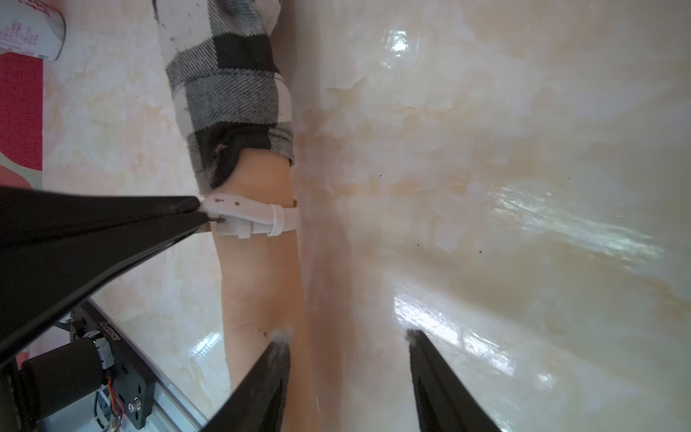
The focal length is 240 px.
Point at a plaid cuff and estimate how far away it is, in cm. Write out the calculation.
Location: (231, 96)
Edge pixels: (172, 98), (275, 65)
Span in pixels = sqrt((275 - 172)**2 + (98 - 65)**2) = 108 px
True span ~ 5.3 cm
Depth = focal length * true span / span in pixels = 240 * 5.3 / 108 = 11.8 cm
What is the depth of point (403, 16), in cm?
13.5
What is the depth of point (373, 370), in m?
0.155
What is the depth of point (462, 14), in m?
0.123
